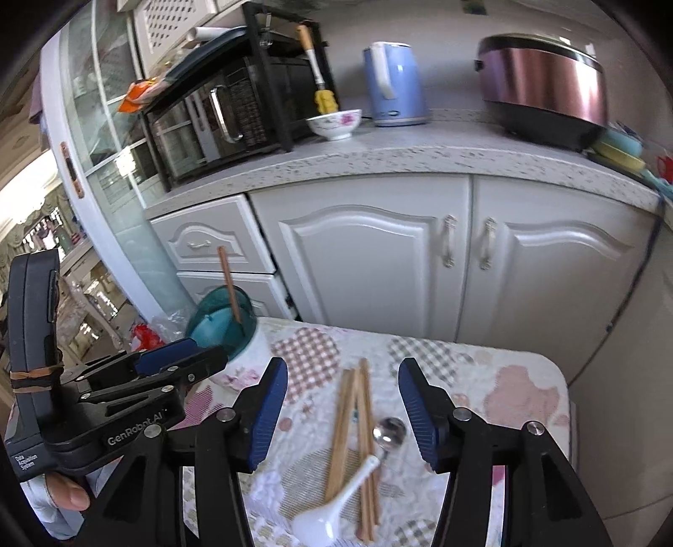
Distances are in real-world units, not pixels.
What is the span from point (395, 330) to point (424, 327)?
8.0 centimetres

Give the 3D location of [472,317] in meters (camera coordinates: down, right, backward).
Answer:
(0.042, 0.303, -0.536)

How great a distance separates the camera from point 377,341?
405 millimetres

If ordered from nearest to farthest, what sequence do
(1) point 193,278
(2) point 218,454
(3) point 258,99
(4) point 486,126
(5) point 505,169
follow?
(2) point 218,454
(5) point 505,169
(3) point 258,99
(4) point 486,126
(1) point 193,278

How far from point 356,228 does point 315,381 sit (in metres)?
0.289

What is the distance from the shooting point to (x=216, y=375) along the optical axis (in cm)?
29.4

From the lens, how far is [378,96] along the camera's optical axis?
1.659 ft

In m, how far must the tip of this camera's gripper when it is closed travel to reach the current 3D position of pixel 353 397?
0.229

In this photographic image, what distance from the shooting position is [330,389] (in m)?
0.360

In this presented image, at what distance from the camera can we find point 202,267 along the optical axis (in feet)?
2.392

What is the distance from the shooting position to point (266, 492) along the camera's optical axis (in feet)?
0.832

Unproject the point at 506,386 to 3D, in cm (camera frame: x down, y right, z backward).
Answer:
(12.2, 23.2, -29.1)

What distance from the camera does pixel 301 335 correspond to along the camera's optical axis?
444mm

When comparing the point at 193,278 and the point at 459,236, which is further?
the point at 193,278

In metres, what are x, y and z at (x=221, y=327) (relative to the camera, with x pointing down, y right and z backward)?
(0.044, -0.182, -0.369)

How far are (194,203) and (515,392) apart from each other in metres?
0.757

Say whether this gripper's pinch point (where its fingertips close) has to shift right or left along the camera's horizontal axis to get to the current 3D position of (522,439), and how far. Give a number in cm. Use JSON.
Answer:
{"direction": "right", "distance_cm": 5.8}

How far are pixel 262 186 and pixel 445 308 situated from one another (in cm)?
46.5

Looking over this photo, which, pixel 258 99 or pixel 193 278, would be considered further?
pixel 193 278

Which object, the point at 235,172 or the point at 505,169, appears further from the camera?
the point at 235,172

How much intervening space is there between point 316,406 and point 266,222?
40.3 centimetres

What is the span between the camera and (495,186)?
12.83 inches

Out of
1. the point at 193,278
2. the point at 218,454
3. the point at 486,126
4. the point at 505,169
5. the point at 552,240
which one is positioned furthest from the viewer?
the point at 193,278

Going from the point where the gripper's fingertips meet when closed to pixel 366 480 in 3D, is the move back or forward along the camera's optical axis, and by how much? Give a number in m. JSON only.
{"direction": "forward", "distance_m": 0.119}

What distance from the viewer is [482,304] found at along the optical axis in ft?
1.637

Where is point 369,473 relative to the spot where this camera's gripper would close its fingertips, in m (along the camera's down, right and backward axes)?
(0.169, 0.035, -0.124)

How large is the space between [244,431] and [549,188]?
46.9 centimetres
